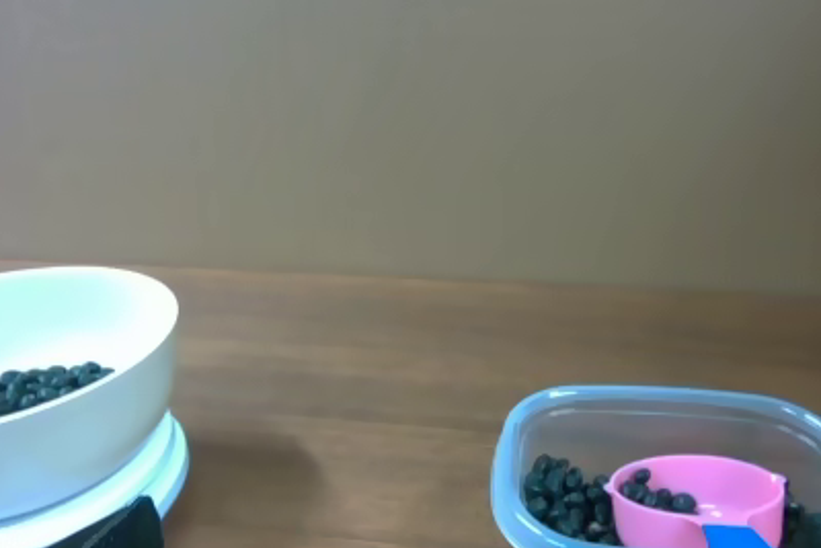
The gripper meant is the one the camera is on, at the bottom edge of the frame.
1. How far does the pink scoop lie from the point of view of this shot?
The pink scoop sits about 31.3 centimeters away.
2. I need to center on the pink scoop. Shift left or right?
Confirmed: right.
